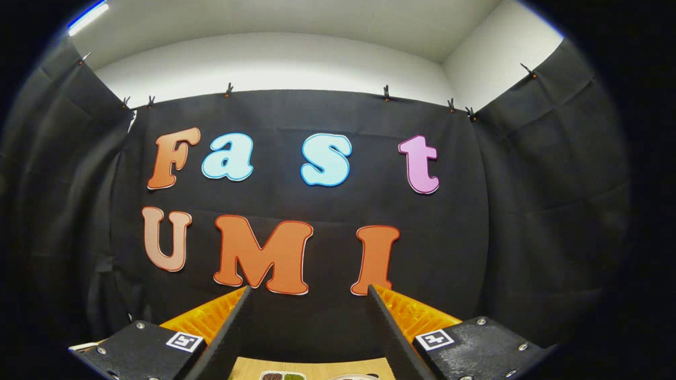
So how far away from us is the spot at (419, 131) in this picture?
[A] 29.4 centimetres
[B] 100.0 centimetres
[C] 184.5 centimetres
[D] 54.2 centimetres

[B] 100.0 centimetres

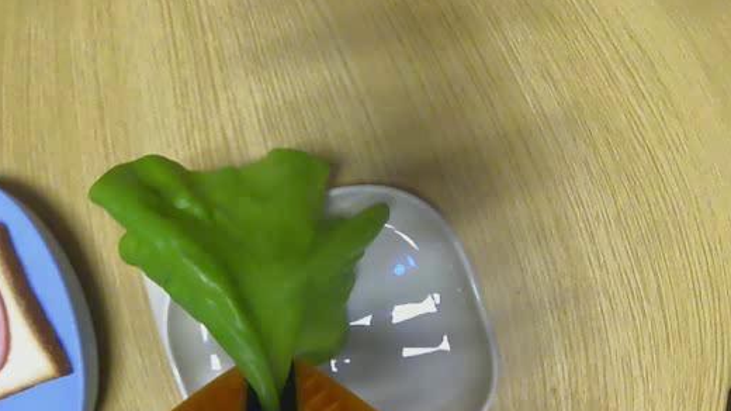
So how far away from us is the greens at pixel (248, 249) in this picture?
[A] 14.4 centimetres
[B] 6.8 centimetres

[A] 14.4 centimetres

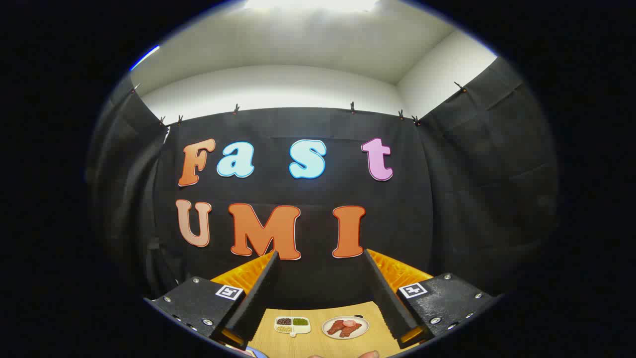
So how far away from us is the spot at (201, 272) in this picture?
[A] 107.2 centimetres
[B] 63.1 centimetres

[B] 63.1 centimetres

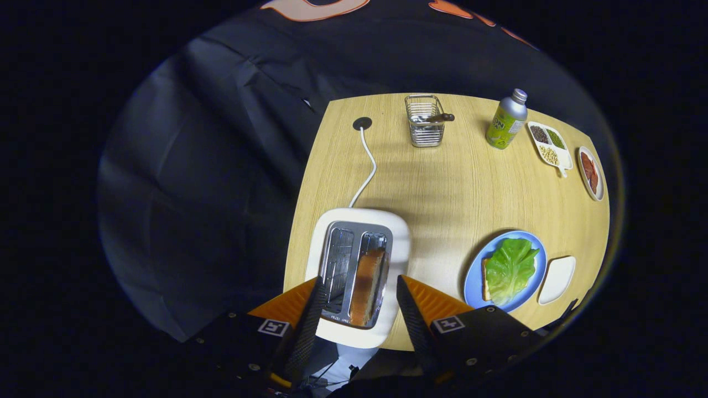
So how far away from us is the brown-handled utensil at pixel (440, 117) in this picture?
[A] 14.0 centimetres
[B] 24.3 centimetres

[B] 24.3 centimetres

